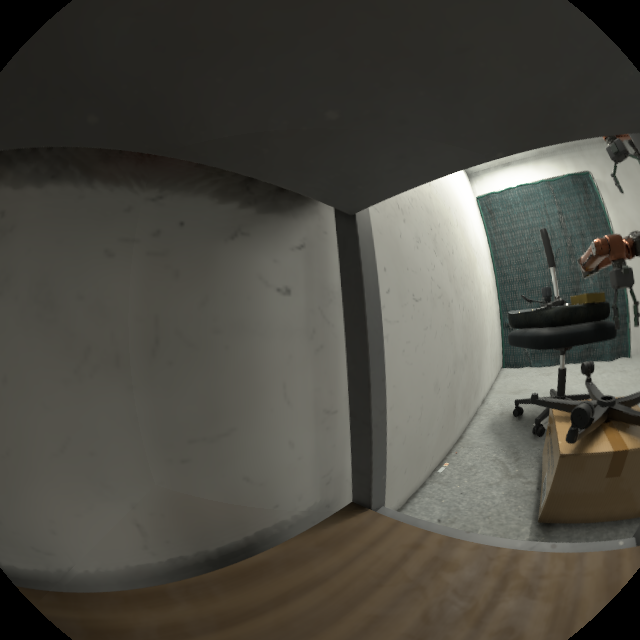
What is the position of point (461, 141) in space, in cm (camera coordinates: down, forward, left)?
(-18.1, 17.0, -14.3)

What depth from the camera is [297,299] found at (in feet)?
1.247

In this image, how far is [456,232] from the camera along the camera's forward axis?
3.910 ft

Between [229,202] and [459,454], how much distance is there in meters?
1.132

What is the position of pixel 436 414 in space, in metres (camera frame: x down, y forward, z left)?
(0.326, 0.733, -0.402)

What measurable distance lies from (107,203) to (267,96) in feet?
0.749

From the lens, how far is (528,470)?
516 millimetres

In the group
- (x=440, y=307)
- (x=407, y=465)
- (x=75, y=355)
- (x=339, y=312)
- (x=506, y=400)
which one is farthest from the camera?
(x=506, y=400)

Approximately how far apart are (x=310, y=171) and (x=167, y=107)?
0.167m

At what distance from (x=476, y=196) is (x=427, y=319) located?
2998 mm

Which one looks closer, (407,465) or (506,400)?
(407,465)

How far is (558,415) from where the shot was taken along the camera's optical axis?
18.35 inches

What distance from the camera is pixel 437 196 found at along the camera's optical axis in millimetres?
1042

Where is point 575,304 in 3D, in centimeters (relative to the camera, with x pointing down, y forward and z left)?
(-7.1, 66.9, -116.3)

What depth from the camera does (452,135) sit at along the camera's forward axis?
6.49 inches

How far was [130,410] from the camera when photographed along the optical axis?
0.202 m

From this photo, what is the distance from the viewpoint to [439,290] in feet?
2.716

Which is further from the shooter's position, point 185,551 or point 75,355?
point 185,551

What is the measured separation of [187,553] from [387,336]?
57.2 centimetres

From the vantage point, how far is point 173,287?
0.832ft

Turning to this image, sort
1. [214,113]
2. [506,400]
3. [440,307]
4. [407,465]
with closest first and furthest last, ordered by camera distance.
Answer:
[214,113] → [407,465] → [440,307] → [506,400]

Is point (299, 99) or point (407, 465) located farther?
point (407, 465)

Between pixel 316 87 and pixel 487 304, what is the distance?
210.8 centimetres
